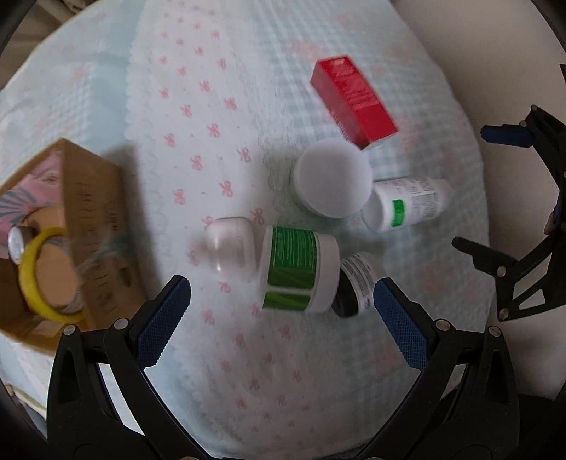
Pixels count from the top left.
<question>Point to the round cloth-covered table, then give the depth in centimeters. Don't guess: give null if it isn't shown.</question>
<answer>(x=318, y=372), 19.7 centimetres</answer>
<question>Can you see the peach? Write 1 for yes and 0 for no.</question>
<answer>0</answer>
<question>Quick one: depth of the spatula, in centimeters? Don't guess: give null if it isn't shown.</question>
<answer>null</answer>
<question>Depth estimate for the red box, please. In centimeters, please. Don't guess: give null if it isn't shown.</question>
<answer>~17.9 centimetres</answer>
<question>How do the spot at pixel (x=361, y=285) and the spot at pixel (x=383, y=392) compare, which is closer to the camera?</question>
<answer>the spot at pixel (x=361, y=285)</answer>
<question>distance camera the dark-capped bottle
In centimeters, please. Don't guess: give null if it isn't shown.</question>
<answer>~16.1 centimetres</answer>
<question>Give the pixel coordinates of a white pill bottle. Don't guess: give null if it isn't shown.</question>
<answer>(x=407, y=207)</answer>
<question>If I drew a straight line from the spot at pixel (x=99, y=208) to the spot at pixel (x=134, y=322), how long would it be, in centimeters?</question>
<answer>~12.8 centimetres</answer>
